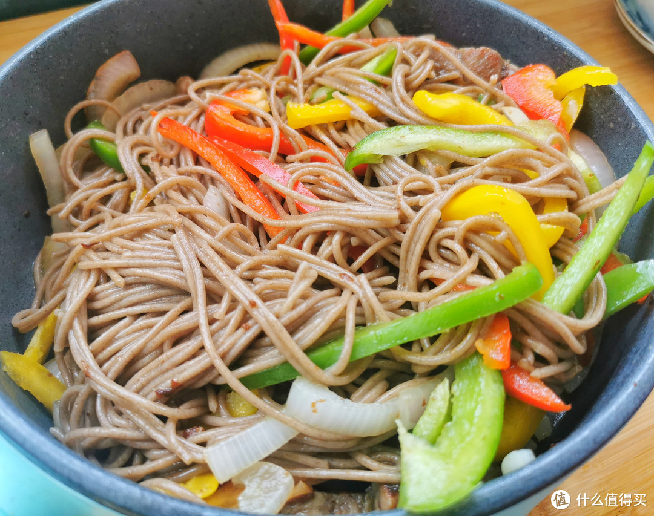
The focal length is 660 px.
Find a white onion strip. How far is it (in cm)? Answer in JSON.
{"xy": [49, 173], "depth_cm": 24.6}
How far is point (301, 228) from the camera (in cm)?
21.5
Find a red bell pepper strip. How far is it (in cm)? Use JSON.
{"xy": [254, 133], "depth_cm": 24.2}
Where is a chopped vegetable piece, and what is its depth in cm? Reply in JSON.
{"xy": [416, 323], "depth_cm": 18.3}
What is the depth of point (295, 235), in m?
0.214
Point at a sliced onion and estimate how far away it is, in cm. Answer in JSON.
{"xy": [340, 410], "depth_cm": 18.5}
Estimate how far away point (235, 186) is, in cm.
22.9
